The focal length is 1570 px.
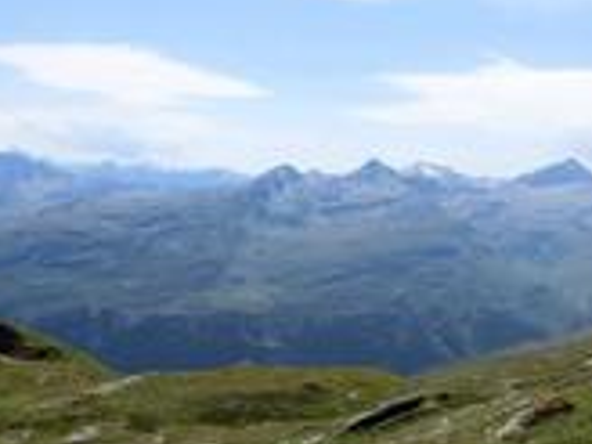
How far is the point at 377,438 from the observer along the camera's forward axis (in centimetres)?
8101

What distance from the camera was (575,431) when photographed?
4034cm

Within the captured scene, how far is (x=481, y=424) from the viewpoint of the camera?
73446 mm

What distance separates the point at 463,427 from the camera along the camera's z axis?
7510 cm

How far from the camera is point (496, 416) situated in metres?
75.0
